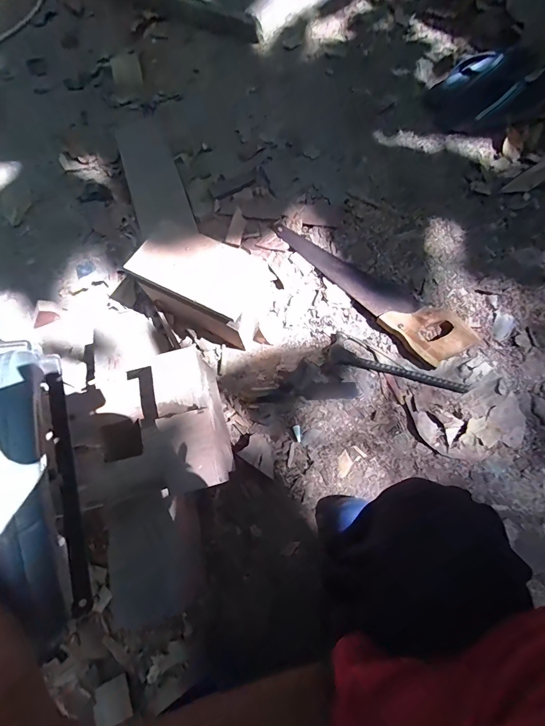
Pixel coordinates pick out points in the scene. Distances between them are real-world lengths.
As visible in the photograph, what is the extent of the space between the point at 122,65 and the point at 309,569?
1.40 m

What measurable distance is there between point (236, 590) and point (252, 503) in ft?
0.46

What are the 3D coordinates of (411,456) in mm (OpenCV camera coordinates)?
(263, 176, 645)

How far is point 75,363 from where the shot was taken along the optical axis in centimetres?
72.3

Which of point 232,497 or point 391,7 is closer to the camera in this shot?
point 232,497

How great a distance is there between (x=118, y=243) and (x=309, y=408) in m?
0.61

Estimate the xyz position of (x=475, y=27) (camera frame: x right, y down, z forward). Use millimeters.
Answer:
(583, -962, 978)

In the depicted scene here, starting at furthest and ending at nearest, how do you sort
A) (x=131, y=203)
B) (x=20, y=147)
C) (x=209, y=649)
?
(x=20, y=147) > (x=131, y=203) > (x=209, y=649)

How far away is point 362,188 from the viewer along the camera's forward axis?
2.766 ft

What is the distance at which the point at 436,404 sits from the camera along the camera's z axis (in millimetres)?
653

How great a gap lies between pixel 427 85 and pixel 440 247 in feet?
1.68

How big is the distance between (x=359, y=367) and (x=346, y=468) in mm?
205

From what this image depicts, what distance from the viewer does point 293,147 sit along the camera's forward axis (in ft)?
2.91

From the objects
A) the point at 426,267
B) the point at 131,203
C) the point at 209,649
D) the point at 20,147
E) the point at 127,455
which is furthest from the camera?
the point at 20,147

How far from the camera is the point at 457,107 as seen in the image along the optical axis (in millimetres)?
904

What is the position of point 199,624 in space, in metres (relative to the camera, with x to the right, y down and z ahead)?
(-0.122, 0.441, 0.574)

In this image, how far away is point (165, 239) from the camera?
0.66 m

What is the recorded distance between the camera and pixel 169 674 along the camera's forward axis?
1.859 feet

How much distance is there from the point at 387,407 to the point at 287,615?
40.7 centimetres

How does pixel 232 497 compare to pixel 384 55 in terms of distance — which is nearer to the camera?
pixel 232 497

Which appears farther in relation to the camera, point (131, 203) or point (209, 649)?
point (131, 203)

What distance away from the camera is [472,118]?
0.88 metres

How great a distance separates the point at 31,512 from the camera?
19.0 centimetres
